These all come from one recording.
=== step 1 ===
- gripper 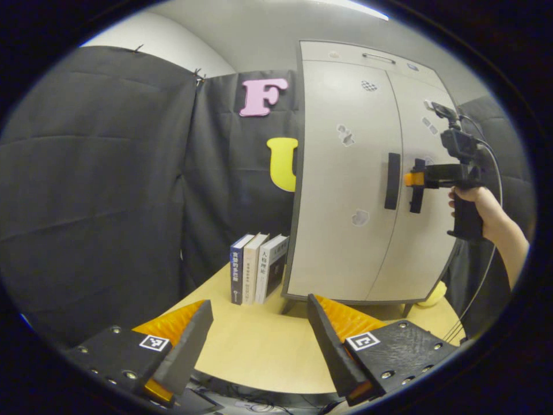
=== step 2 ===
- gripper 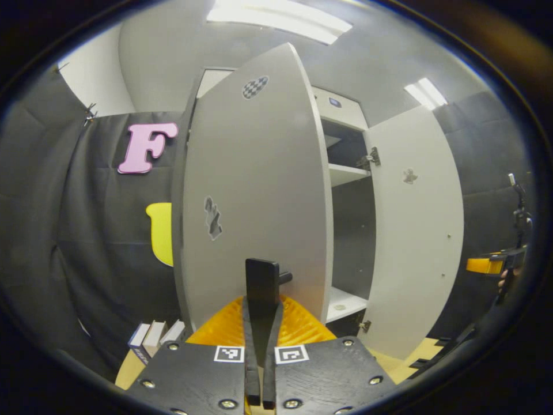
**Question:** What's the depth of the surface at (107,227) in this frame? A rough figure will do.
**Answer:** 18 in

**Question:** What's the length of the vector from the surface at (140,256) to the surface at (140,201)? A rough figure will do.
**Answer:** 9 in

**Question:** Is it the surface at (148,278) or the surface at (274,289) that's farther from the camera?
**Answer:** the surface at (148,278)

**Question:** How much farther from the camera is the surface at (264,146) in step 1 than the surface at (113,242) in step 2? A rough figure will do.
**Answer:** 19 in

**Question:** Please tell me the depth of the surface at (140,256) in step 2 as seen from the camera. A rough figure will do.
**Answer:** 20 in

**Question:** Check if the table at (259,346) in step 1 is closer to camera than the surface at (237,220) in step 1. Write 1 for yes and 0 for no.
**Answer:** 1

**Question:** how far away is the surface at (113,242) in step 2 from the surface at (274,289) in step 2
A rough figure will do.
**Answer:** 27 in

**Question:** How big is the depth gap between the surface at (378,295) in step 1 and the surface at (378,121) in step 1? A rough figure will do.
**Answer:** 4 in

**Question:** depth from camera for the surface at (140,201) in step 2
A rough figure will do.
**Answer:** 21 in

